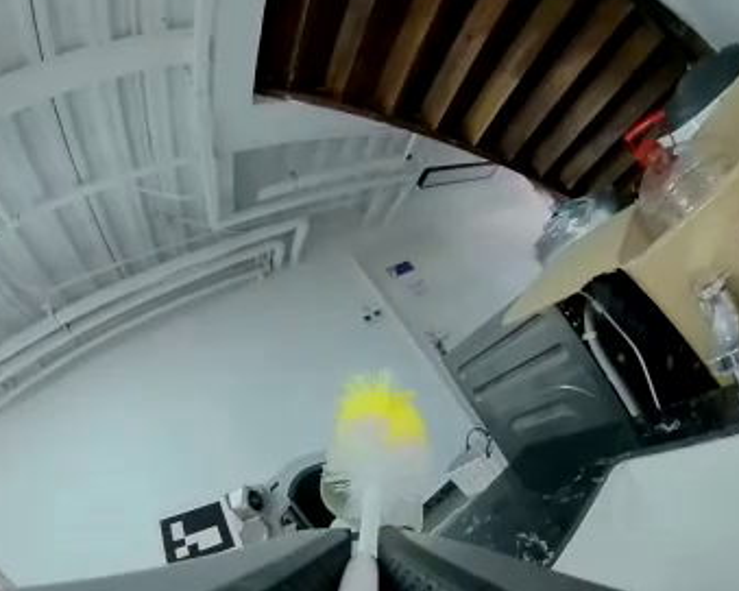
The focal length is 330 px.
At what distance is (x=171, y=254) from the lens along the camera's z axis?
222.5 centimetres

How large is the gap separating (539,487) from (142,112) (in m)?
2.12

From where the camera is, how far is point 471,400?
1078 millimetres

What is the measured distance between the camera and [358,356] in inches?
96.13

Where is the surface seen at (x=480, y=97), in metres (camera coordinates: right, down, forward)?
(0.615, -1.143, 1.760)

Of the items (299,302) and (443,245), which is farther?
(443,245)

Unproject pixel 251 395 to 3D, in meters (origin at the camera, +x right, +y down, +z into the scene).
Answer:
(-0.808, 0.661, 2.091)

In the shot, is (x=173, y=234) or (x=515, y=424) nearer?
(x=515, y=424)

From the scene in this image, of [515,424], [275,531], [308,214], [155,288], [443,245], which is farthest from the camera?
[443,245]

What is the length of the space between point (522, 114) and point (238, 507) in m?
2.26

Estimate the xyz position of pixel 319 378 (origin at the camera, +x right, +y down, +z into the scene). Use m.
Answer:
(-0.360, 0.582, 2.275)

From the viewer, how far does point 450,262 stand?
3.19 meters

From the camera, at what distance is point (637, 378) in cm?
66.3

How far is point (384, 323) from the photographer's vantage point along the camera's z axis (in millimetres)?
2649

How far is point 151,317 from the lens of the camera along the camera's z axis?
2.21 meters

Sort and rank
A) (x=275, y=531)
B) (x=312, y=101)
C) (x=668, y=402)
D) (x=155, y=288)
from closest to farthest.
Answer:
(x=275, y=531)
(x=668, y=402)
(x=312, y=101)
(x=155, y=288)

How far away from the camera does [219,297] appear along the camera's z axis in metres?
2.44

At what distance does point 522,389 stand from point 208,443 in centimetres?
190.0

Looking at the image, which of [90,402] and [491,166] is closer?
[90,402]

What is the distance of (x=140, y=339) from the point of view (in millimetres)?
2109

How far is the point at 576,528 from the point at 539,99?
2.10m

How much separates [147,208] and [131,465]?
64.43 inches

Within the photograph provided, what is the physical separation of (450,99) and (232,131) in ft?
3.74
